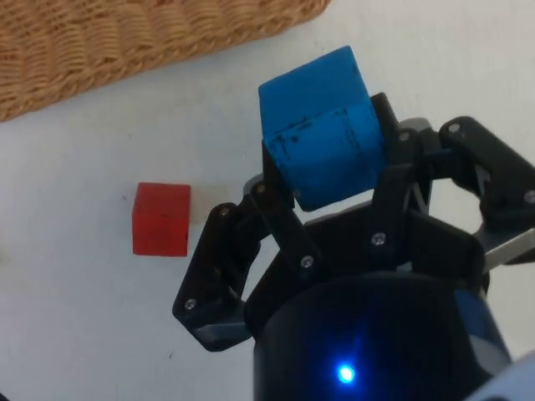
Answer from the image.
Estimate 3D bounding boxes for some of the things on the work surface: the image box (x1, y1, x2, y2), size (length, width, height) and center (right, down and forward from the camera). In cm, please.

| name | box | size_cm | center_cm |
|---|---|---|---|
| red cube | [132, 183, 191, 256] | [4.8, 4.7, 5.0] | [-9.6, 1.5, 47.1] |

